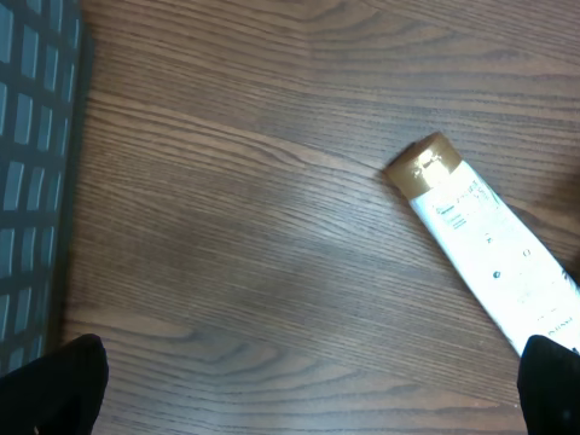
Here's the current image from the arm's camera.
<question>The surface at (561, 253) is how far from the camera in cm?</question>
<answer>About 31.0 cm.</answer>
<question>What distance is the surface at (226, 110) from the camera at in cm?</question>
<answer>About 31.2 cm.</answer>
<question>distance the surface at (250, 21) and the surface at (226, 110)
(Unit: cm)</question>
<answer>About 7.4 cm.</answer>
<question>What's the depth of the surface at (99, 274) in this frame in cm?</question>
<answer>About 31.2 cm.</answer>
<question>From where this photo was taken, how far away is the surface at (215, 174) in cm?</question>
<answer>About 31.2 cm.</answer>
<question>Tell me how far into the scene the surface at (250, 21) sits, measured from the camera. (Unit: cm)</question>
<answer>About 31.3 cm.</answer>
